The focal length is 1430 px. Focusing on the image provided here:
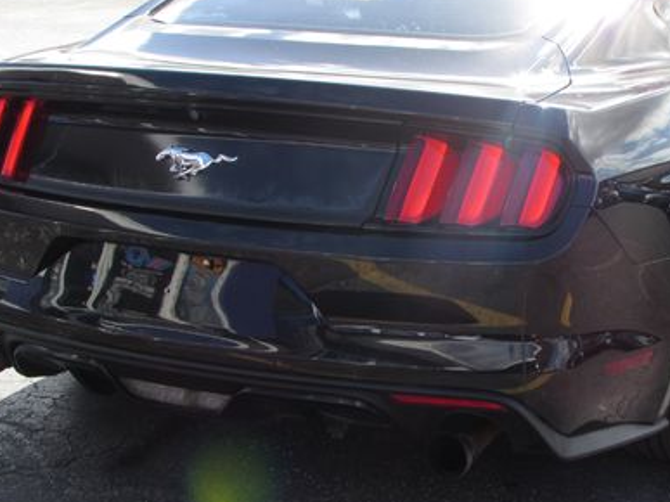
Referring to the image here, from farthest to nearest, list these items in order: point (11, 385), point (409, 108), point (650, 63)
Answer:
point (11, 385), point (650, 63), point (409, 108)

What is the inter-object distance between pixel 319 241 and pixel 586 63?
933 mm

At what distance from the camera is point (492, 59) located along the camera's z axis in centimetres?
360

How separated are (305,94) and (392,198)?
0.32 m

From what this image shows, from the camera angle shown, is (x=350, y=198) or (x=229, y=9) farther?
(x=229, y=9)

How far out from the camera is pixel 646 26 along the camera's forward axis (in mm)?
3986

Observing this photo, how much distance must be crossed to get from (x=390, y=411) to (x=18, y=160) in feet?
3.86

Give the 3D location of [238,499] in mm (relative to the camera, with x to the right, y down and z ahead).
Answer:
(-257, 660, 3827)

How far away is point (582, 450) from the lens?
11.1ft

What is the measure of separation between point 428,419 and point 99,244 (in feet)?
2.98

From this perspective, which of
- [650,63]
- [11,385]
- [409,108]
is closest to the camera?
[409,108]

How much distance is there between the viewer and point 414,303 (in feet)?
10.5

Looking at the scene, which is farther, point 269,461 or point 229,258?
point 269,461

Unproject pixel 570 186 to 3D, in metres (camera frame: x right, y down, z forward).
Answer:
(0.53, -0.15, 3.19)

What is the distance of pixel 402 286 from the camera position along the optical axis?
3186 mm

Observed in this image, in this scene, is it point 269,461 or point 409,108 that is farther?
point 269,461

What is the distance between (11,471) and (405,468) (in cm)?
110

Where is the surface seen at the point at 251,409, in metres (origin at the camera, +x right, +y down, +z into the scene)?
(-0.20, 0.38, 3.44)

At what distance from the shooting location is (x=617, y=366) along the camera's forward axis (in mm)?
3380

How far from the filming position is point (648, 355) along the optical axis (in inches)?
136

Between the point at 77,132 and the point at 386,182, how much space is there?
844mm

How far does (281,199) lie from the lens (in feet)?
10.8

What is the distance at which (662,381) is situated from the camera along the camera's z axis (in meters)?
3.53
